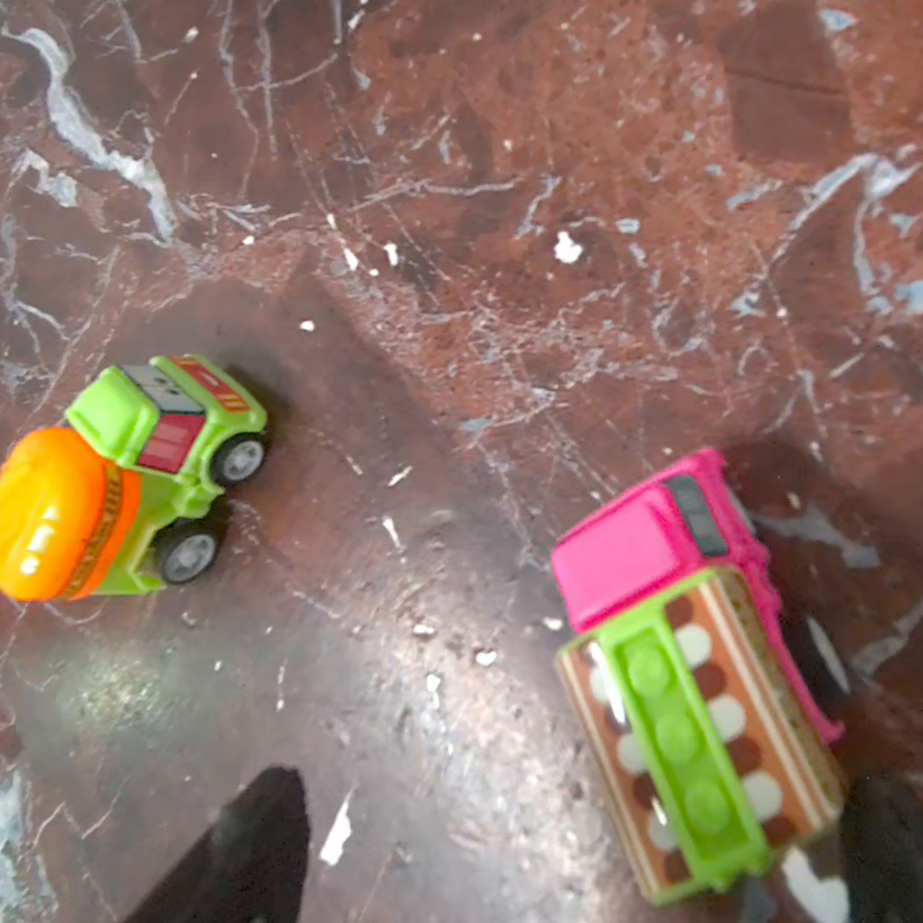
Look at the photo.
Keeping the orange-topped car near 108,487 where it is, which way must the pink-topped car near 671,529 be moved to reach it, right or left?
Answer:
left
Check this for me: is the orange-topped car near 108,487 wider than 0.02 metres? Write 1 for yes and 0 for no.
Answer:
1
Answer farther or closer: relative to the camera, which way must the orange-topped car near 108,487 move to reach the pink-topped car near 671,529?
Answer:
closer
